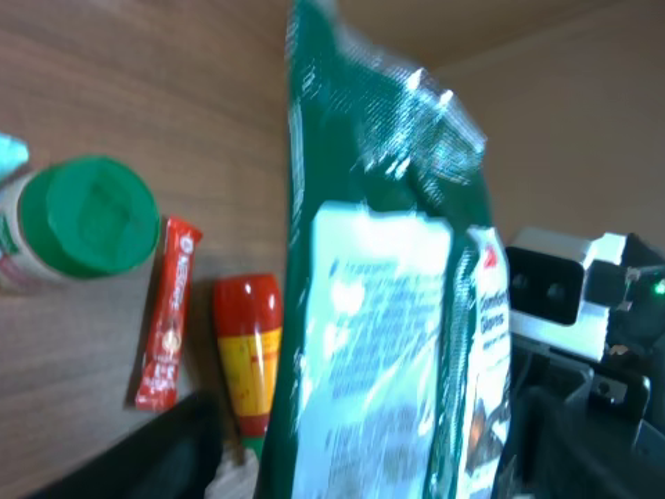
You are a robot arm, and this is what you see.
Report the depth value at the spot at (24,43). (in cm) about 32.3 centimetres
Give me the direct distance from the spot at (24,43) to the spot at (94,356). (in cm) about 21.9 centimetres
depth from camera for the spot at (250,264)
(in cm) about 47.8 centimetres
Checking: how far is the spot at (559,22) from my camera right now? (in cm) about 80.9 centimetres
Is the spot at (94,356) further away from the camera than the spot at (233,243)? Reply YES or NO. NO
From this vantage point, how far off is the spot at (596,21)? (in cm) about 77.6 centimetres
